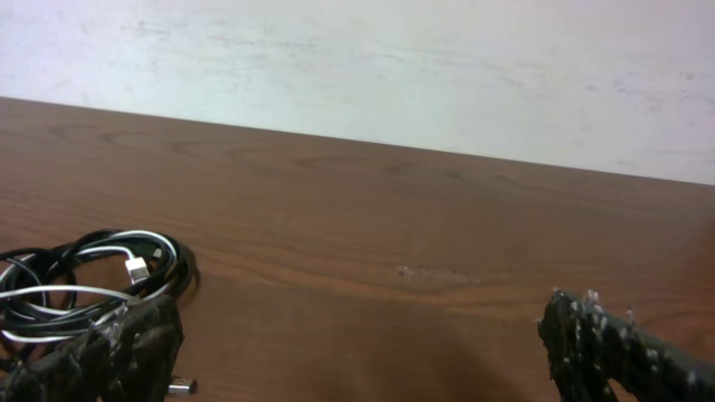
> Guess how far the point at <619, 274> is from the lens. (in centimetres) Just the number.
37.1
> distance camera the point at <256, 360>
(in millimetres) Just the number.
260
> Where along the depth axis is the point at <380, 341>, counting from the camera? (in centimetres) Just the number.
28.2
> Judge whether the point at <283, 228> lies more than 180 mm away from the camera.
Yes.
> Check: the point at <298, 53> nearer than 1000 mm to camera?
Yes.
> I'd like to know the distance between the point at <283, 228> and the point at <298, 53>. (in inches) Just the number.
11.8
